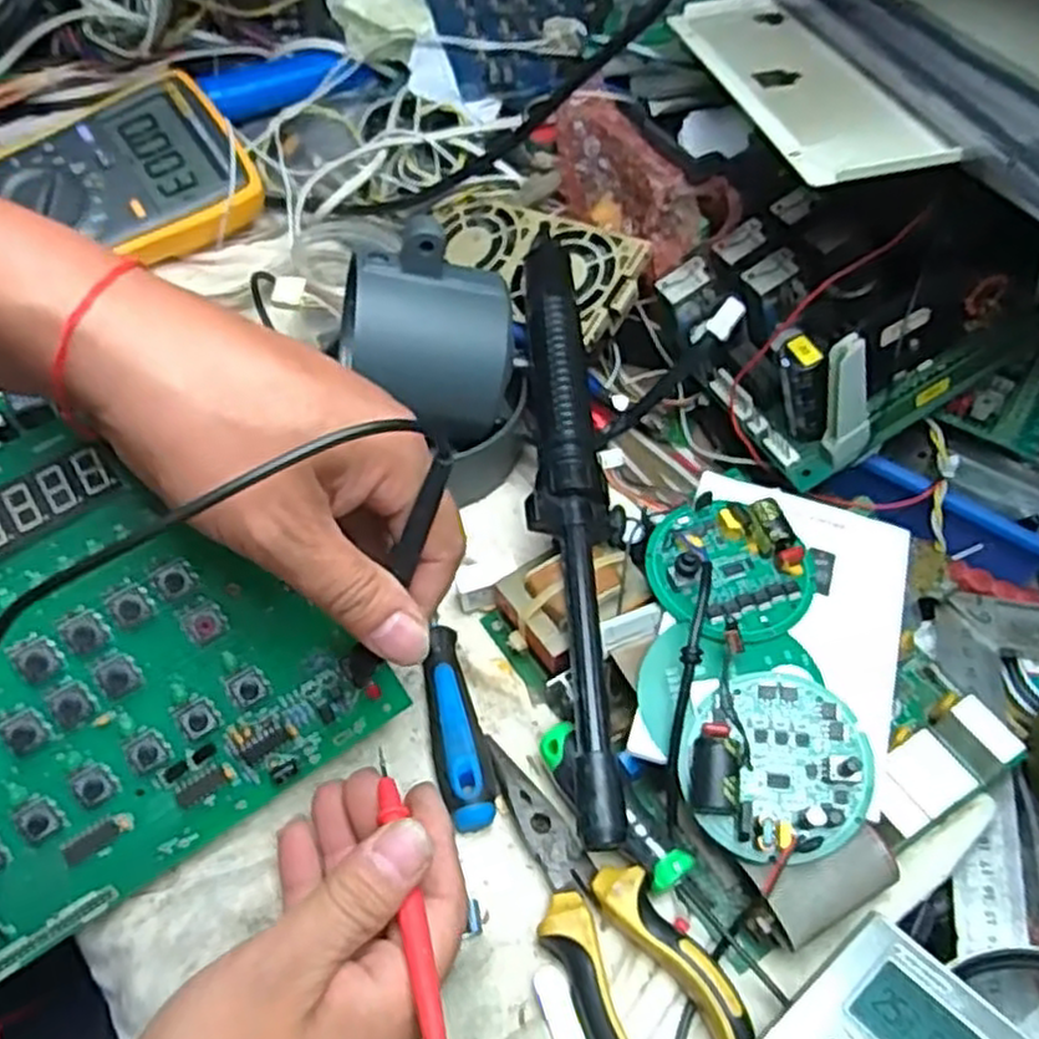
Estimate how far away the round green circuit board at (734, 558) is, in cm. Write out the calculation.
Edges: (644, 572), (815, 572)
Actual size ≈ 7.2 cm
Size in pixels = 815 - 644 = 171 px
Focal length ≈ 860 px
Depth = focal length * actual size / size in pixels = 860 * 7.2 / 171 = 36.2 cm
